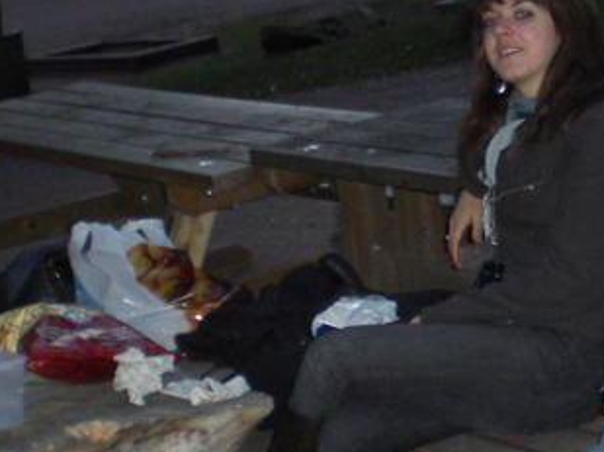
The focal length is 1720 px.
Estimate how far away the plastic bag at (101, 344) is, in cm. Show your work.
Endpoints: (32, 324), (167, 352)
Physical size ≈ 27.6 cm
Size in the image = √((167 - 32)² + (352 - 324)²) = 138 px
Distance from the camera = focal length · physical size / size in the image = 1720 · 27.6 / 138 = 344.0 cm
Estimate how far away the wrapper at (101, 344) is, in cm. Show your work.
Endpoints: (33, 322), (167, 351)
Physical size ≈ 27.5 cm
Size in the image = √((167 - 33)² + (351 - 322)²) = 137 px
Distance from the camera = focal length · physical size / size in the image = 1720 · 27.5 / 137 = 345.3 cm
